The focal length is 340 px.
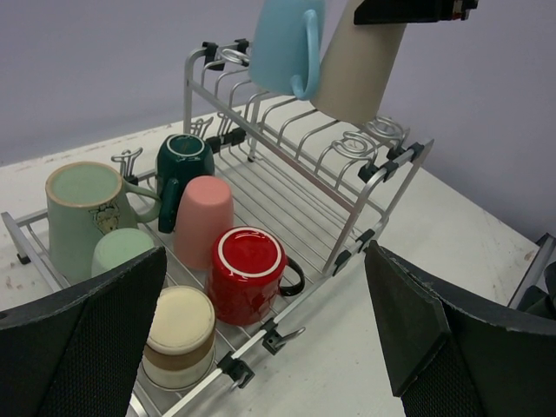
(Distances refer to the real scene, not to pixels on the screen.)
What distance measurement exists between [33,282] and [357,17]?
1.594 feet

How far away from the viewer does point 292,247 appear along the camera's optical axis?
557 millimetres

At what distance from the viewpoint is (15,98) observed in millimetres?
534

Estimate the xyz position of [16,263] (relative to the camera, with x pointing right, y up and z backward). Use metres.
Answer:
(-0.348, -0.068, -0.437)

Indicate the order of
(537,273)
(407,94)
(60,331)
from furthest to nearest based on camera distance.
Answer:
(407,94)
(537,273)
(60,331)

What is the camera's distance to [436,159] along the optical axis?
84.8 cm

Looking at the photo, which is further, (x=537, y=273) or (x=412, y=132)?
(x=412, y=132)

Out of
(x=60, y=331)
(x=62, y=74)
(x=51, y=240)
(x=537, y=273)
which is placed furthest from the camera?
(x=537, y=273)

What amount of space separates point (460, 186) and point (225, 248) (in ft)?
2.254

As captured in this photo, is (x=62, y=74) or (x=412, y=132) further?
(x=412, y=132)

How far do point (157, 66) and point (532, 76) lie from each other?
2.420ft

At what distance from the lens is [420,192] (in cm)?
75.5

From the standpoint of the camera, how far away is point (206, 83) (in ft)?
2.569

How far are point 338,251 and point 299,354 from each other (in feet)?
0.499

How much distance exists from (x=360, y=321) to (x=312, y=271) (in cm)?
10.3

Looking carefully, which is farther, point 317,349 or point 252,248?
point 317,349

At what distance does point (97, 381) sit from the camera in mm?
92

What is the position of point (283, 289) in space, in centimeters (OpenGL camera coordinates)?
(0.0, -9.9, -43.0)

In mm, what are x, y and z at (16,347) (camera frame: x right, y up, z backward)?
(-51, -26, -65)

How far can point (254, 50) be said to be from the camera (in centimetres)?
39.0

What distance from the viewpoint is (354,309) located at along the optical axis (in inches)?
19.77

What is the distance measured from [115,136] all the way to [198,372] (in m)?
0.550

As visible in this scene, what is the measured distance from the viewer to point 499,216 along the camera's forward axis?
790 millimetres
